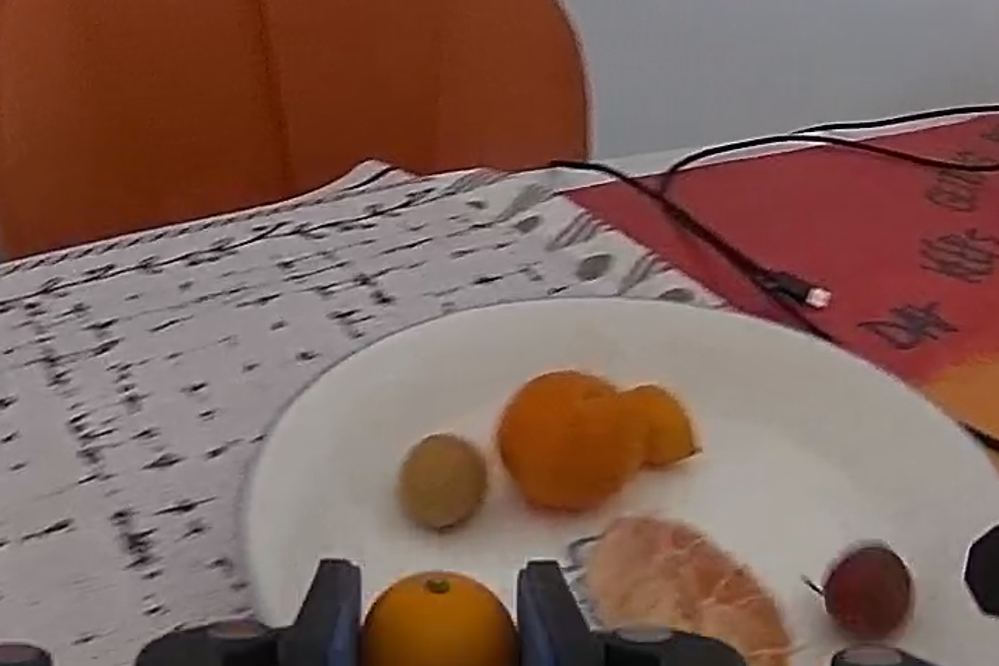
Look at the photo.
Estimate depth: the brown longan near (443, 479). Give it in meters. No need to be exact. 0.29 m
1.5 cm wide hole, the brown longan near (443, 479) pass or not no
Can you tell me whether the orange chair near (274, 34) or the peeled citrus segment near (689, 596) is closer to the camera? the peeled citrus segment
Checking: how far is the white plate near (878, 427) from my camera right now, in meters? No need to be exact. 0.30 m
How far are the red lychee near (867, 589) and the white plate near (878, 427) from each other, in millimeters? 74 mm
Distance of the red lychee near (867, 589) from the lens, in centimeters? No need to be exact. 24 cm
